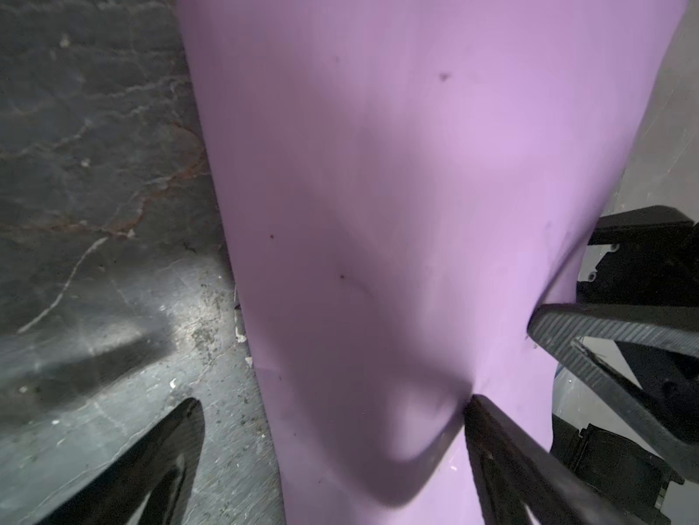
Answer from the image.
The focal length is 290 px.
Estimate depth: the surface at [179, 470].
approximately 3.2 in
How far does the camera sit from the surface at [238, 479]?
approximately 5.8 in
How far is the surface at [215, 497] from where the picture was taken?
approximately 5.5 in
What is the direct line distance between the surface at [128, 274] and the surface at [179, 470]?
approximately 2.2 in
